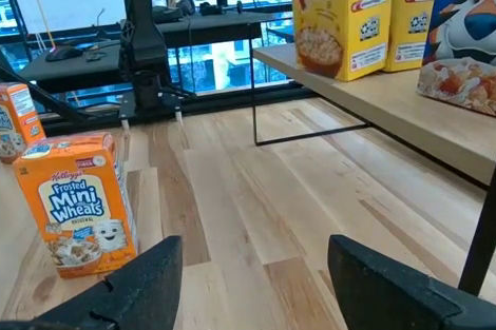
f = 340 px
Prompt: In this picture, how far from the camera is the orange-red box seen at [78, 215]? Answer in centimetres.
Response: 29.1 centimetres.

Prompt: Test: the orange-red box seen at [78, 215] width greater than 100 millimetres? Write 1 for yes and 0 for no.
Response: 0

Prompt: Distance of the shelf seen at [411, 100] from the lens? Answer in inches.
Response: 8.8 inches.

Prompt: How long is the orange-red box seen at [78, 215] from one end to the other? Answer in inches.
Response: 5.0 inches.

